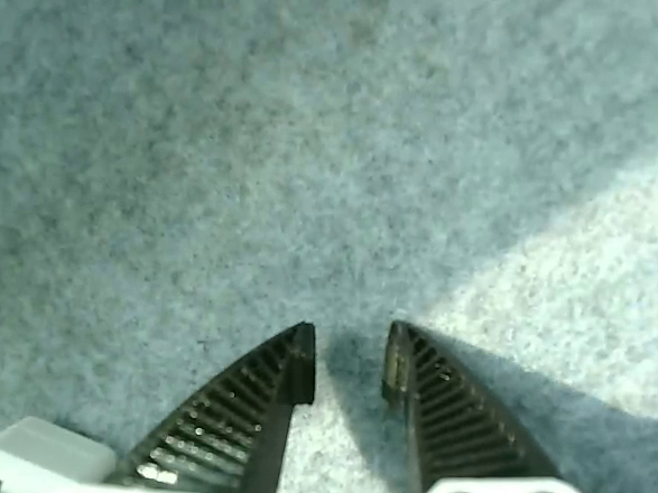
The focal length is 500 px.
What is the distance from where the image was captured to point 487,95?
11.4cm

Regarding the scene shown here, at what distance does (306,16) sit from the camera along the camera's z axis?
0.125 metres

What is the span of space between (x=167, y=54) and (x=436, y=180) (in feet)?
0.257

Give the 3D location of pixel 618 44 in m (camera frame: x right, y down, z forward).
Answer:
(0.062, -0.044, 0.106)

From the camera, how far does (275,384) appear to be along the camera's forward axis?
0.100 meters

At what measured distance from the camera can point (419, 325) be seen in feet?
0.394

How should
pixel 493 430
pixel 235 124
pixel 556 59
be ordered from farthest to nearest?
pixel 235 124, pixel 556 59, pixel 493 430

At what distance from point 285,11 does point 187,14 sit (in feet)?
0.088

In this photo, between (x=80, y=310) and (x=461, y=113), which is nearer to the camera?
(x=461, y=113)

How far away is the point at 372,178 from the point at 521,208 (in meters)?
0.035

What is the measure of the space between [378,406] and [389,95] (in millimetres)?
75

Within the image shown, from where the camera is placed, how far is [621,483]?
0.359 ft

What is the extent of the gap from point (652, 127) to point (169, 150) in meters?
0.116

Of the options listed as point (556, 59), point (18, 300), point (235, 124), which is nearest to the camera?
point (556, 59)

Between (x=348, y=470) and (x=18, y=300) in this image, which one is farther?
(x=18, y=300)

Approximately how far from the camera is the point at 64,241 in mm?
147

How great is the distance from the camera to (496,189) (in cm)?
11.4

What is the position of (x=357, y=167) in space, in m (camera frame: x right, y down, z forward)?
(0.007, -0.019, 0.123)

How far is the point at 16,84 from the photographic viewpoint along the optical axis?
149 mm

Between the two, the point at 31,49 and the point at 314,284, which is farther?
the point at 31,49

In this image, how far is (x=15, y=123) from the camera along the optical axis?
15.0 cm

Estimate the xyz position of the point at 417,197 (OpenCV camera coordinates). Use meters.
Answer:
(0.021, -0.012, 0.119)

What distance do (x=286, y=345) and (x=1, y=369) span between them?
99mm
